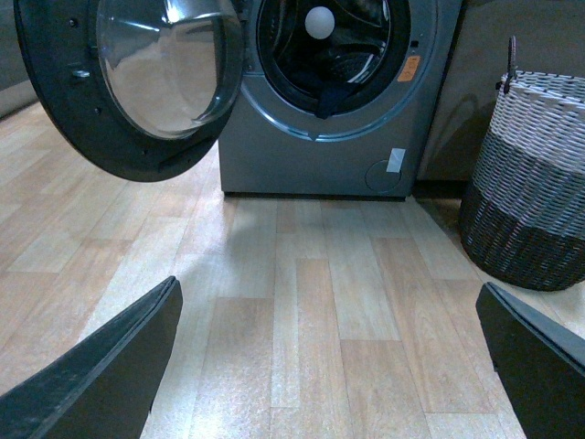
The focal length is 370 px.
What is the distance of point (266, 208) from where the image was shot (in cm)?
113.2

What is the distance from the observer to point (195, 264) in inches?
35.87

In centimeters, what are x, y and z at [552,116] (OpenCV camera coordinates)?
(53.9, -22.5, 74.8)

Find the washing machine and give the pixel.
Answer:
(311, 160)

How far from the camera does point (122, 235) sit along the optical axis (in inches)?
38.80

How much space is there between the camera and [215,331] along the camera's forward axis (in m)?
0.750

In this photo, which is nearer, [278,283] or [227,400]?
[227,400]

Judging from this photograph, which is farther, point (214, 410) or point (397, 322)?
point (397, 322)

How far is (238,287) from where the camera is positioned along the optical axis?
2.814 ft

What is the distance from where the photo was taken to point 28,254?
89.8cm

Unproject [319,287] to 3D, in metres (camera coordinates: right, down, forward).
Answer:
(0.065, 0.150, 0.878)

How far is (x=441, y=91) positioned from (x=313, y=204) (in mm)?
487

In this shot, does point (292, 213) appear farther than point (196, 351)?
Yes

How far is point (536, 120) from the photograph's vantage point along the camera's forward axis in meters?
0.777

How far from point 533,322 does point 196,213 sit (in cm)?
106.0

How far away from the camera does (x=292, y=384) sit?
0.661 m

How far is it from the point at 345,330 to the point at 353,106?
581 millimetres

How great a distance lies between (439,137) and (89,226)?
1018mm
